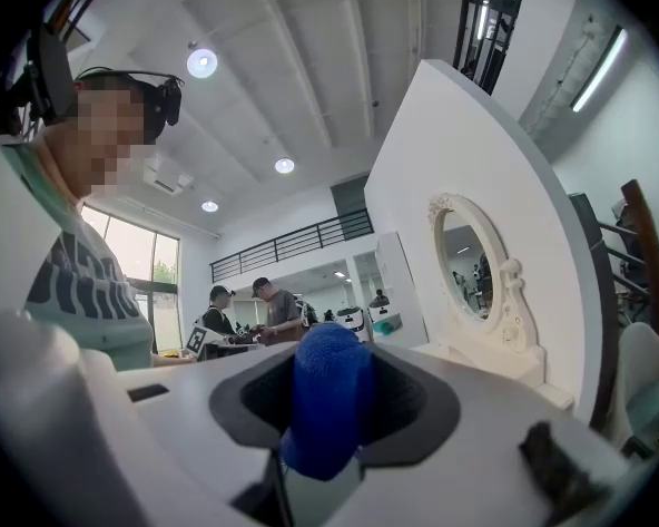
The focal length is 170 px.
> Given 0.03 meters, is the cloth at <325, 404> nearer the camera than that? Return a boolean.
false
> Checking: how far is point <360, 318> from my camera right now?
3.37 meters
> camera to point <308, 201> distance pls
5.12 meters
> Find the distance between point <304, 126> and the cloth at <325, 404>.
5.52 meters
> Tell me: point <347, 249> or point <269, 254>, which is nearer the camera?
point <347, 249>
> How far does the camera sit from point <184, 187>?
4.32 meters
